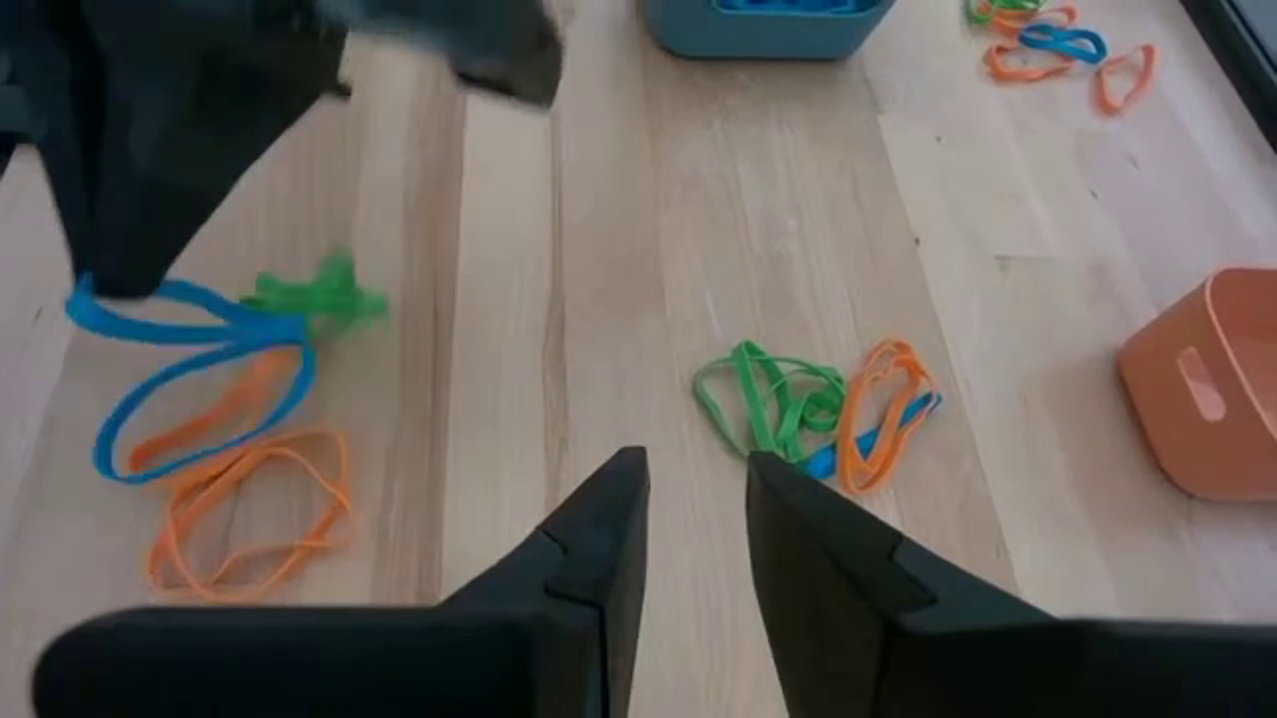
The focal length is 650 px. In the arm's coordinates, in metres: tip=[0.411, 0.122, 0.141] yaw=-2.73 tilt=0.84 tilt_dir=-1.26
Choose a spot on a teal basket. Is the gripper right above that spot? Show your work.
Teal basket: at (743, 38)
Spot straight below the gripper: (622, 592)
Gap right in the picture ≈ 0.060 m
Gap up in the picture ≈ 0.289 m
Picture right, in the arm's axes = (cos(yaw), sin(yaw)) = (cos(-2.73), sin(-2.73)) = (-0.916, -0.400)
Picture up, in the arm's axes = (-sin(yaw), cos(yaw)) = (0.400, -0.916)
Move = gap right × picture right + gap up × picture up = 0.060 × (-0.916, -0.400) + 0.289 × (0.400, -0.916) = (0.061, -0.289) m
Goal = tip + move = (0.411, 0.122) + (0.061, -0.289) = (0.472, -0.167) m
Length of the move = √(0.061² + (-0.289)²) = 0.295 m
Lined up (within 0.02 m)? 0.295 ≥ 0.02, so no
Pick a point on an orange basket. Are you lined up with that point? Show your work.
Orange basket: at (1200, 358)
Spot straight below the gripper: (622, 592)
Gap right in the picture ≈ 0.250 m
Gap up in the picture ≈ 0.097 m
Picture right, in the arm's axes = (cos(yaw), sin(yaw)) = (cos(-2.73), sin(-2.73)) = (-0.916, -0.400)
Picture up, in the arm's axes = (-sin(yaw), cos(yaw)) = (0.400, -0.916)
Move = gap right × picture right + gap up × picture up = 0.250 × (-0.916, -0.400) + 0.097 × (0.400, -0.916) = (-0.190, -0.189) m
Goal = tip + move = (0.411, 0.122) + (-0.190, -0.189) = (0.221, -0.067) m
Length of the move = √((-0.190)² + (-0.189)²) = 0.268 m
Lined up (within 0.02 m)? 0.268 ≥ 0.02, so no
